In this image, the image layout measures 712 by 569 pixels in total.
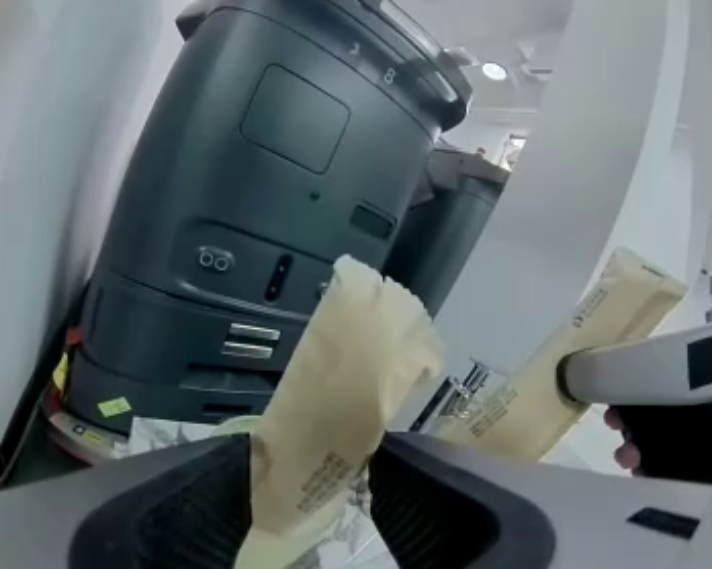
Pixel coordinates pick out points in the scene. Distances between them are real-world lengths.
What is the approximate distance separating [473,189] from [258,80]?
68.7 cm

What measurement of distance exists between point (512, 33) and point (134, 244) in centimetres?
633.4

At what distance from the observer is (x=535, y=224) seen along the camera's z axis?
21.66 inches

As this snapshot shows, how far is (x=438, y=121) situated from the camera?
608mm

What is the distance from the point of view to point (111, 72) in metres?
0.398

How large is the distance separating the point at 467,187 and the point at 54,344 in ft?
3.956

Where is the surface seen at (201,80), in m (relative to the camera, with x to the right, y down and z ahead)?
(-0.212, -0.294, 0.356)

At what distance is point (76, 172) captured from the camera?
0.436m

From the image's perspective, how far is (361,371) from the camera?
9.1 centimetres

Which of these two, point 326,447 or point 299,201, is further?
point 299,201

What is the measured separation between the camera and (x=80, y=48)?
251 mm

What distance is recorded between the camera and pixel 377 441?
0.094 m

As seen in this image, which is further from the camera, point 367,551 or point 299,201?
point 299,201

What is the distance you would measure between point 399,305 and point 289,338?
0.520 m

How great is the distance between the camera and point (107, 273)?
1.314ft

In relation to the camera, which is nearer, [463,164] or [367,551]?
[367,551]

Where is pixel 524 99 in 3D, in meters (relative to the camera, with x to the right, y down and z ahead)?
(3.400, -3.579, 5.260)

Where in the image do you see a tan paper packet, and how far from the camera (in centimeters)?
(336, 385), 9.4 centimeters
